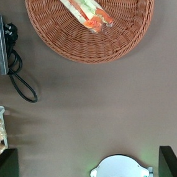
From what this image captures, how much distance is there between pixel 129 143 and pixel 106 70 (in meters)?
0.246

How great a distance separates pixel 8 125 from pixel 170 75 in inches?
20.36

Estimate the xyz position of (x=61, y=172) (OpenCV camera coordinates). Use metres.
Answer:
(-0.087, 0.279, 0.848)

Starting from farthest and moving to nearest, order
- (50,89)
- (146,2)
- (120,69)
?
(50,89) → (120,69) → (146,2)

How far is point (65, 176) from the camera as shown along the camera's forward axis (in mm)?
852

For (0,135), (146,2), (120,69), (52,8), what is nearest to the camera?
(146,2)

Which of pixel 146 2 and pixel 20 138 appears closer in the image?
pixel 146 2

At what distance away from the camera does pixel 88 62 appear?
605 mm

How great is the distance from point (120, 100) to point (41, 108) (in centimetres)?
24.0

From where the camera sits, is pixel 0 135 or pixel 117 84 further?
pixel 0 135

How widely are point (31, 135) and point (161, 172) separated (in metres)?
0.700

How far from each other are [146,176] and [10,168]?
2.311ft

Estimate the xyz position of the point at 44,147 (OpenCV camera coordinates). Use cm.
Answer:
(-13.7, 18.6, 81.3)

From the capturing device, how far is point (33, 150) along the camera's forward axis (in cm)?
82.7

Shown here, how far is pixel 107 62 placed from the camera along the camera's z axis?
64.3 centimetres

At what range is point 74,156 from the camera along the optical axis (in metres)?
0.807

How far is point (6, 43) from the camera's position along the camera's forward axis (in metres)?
0.643

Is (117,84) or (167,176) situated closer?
(167,176)

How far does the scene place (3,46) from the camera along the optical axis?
61.1 cm

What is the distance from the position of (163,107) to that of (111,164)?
0.793 feet

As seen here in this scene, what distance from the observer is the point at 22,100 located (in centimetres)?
75.2

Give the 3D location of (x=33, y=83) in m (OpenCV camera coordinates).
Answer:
(-0.153, -0.016, 0.718)

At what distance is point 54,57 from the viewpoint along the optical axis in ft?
2.196
